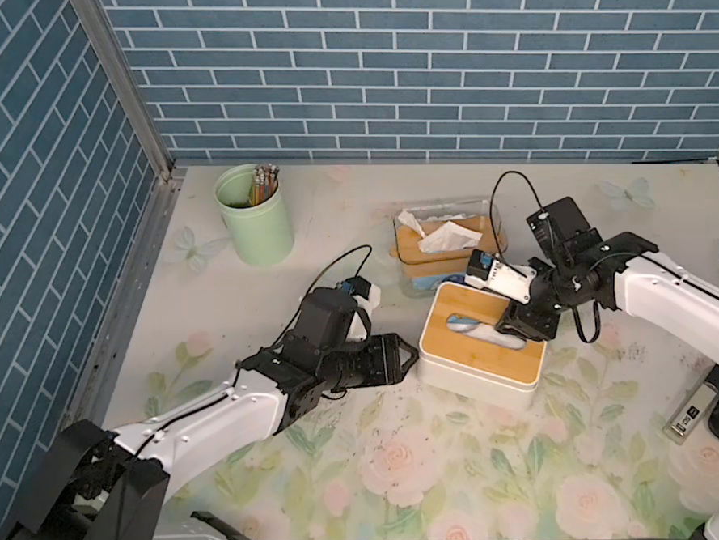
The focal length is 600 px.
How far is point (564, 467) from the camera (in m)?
0.85
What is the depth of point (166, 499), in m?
0.45
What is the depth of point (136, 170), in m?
1.18
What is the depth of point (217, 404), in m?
0.55
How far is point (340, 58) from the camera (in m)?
1.07
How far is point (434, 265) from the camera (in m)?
0.98
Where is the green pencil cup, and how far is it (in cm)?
(261, 232), 98.3 cm
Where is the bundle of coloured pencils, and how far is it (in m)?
(264, 179), 0.960 m
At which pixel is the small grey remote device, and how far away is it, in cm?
(683, 423), 86.0 cm
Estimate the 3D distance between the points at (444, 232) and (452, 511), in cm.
40.7
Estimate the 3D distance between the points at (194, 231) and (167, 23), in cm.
37.3
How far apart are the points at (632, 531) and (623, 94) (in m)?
0.75
